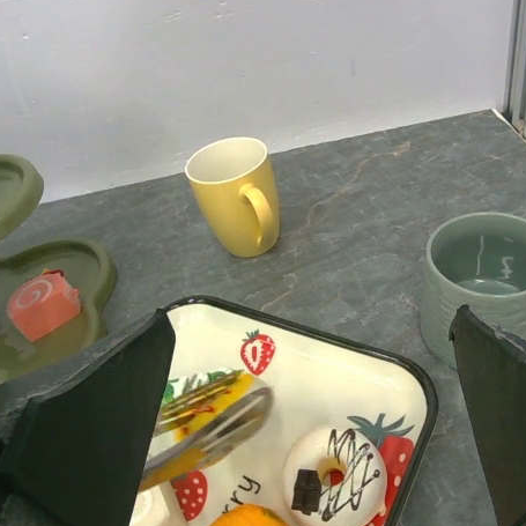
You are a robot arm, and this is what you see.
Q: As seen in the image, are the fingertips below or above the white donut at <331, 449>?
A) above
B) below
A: A
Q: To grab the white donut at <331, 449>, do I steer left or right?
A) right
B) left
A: A
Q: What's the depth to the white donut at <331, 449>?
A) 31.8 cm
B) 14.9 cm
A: A
